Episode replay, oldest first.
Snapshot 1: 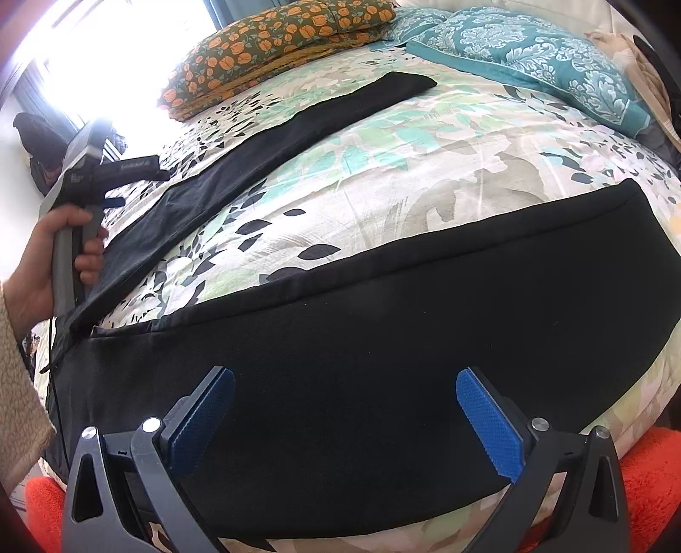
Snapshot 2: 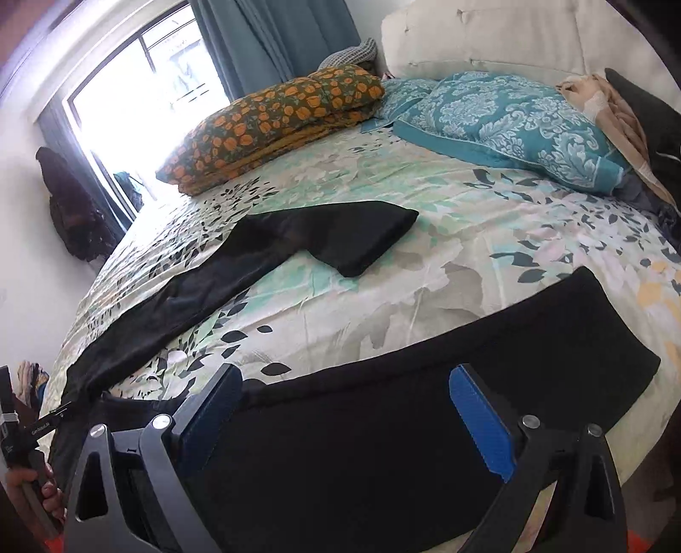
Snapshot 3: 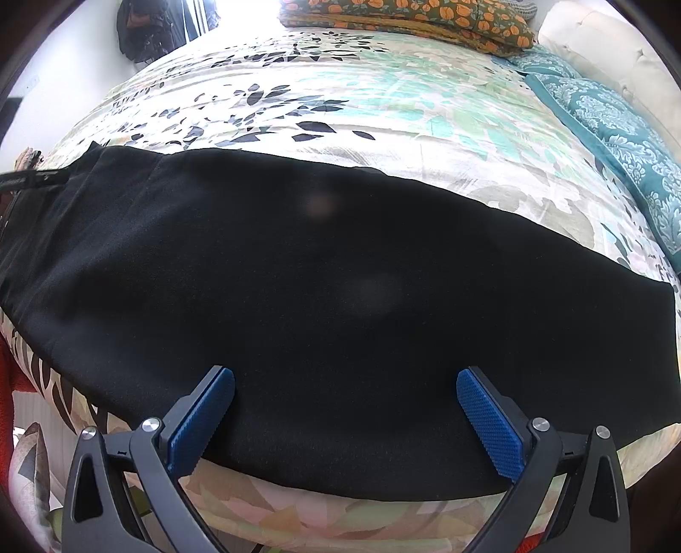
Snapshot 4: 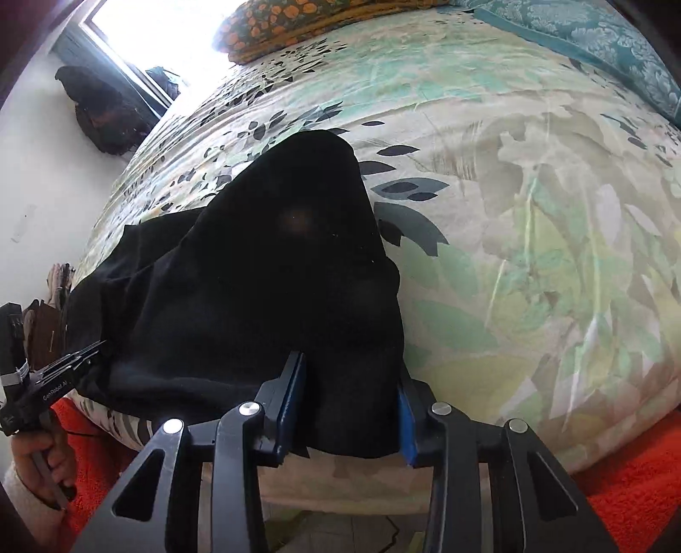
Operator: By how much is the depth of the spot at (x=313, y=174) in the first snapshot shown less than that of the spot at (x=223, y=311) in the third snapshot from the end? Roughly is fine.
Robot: 0.08 metres.
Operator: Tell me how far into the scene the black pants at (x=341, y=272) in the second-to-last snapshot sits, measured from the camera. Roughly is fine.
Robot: Approx. 0.12 metres.
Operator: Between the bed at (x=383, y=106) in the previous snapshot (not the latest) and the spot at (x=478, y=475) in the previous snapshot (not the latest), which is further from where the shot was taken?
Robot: The bed at (x=383, y=106) in the previous snapshot (not the latest).
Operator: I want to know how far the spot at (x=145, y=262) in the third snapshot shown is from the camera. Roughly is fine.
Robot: Approx. 0.12 metres.
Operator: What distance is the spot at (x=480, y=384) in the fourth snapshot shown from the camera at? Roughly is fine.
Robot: Approx. 0.10 metres.
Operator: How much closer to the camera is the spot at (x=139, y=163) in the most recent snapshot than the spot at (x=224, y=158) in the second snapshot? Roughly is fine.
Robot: 0.22 metres.
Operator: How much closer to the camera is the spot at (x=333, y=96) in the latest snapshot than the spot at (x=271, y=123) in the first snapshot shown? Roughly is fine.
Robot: 0.13 metres.
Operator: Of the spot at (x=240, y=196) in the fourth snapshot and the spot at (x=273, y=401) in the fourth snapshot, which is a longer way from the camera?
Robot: The spot at (x=240, y=196) in the fourth snapshot.
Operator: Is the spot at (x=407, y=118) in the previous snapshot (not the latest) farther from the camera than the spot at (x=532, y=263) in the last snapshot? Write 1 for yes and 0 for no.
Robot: 1
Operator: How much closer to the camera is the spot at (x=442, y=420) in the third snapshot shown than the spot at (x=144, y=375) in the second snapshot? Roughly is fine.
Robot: 0.19 metres.
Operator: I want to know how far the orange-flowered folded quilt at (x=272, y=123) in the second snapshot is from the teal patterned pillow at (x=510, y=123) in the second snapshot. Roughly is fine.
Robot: Approx. 0.80 metres.
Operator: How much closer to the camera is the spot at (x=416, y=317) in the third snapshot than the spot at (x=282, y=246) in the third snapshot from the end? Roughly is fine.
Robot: 0.29 metres.
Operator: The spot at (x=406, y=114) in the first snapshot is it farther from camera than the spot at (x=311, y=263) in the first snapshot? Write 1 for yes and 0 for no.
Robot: 1
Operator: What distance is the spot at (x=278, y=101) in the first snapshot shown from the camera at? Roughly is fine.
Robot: Approx. 0.49 metres.
